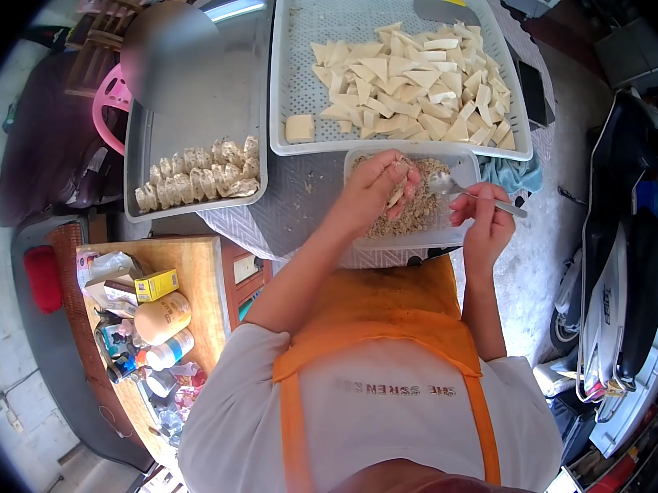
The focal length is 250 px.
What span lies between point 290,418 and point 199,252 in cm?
53.8

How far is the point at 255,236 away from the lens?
1.428 ft

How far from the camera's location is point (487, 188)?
0.247 m

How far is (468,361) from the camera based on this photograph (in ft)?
0.715

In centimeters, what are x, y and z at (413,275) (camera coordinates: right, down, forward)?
(16.0, 5.5, 45.8)

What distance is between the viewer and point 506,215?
0.784ft

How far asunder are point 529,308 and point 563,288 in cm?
25.2

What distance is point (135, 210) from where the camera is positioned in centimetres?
41.0

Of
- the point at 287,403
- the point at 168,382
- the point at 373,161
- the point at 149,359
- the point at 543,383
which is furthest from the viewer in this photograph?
the point at 543,383

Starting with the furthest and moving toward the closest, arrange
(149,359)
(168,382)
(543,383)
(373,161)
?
1. (543,383)
2. (168,382)
3. (149,359)
4. (373,161)

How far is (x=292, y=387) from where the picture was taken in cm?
19.7

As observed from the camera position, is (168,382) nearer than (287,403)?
No

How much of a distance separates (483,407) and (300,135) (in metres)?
0.438

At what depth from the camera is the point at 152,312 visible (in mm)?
476

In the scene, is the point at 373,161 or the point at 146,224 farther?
the point at 146,224

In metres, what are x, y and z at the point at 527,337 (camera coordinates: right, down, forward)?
(1.165, 0.518, 1.067)

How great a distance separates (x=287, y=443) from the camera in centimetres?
14.5

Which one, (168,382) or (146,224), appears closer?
(168,382)

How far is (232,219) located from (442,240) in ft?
1.230

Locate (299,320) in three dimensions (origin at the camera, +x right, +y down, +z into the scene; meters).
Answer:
(-0.040, 0.101, 0.335)

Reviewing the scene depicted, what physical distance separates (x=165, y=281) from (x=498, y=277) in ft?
4.492

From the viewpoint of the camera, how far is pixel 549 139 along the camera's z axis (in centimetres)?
35.6

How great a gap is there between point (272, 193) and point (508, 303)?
1277 mm
